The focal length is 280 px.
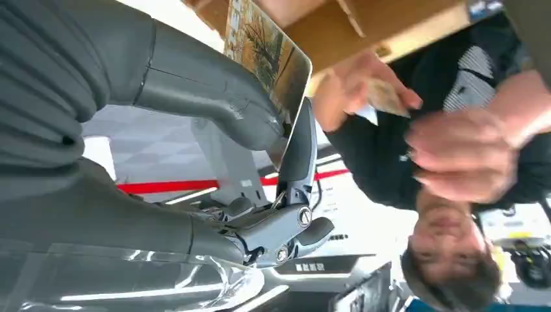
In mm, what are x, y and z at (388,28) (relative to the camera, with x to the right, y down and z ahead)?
(91, -105, 225)

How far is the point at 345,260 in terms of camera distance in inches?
204.19

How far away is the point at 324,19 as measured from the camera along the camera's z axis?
0.258m

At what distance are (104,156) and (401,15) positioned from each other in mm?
2912

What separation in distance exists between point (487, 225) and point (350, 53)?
1713 millimetres

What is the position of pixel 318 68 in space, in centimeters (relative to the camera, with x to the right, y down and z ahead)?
(3.9, -8.3, 26.1)

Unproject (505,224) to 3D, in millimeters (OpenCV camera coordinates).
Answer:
(1201, 348, 1454)

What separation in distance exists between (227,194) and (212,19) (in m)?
1.088

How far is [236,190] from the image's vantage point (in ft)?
4.149

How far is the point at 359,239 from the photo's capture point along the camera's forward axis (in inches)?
198.44

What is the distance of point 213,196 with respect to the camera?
1319 millimetres

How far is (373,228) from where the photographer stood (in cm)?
491.7

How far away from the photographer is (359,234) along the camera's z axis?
503.7 cm

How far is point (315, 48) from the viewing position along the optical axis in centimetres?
26.3

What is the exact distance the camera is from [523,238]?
1.419m

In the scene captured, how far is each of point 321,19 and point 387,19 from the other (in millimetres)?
61

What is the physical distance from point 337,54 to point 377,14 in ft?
0.144
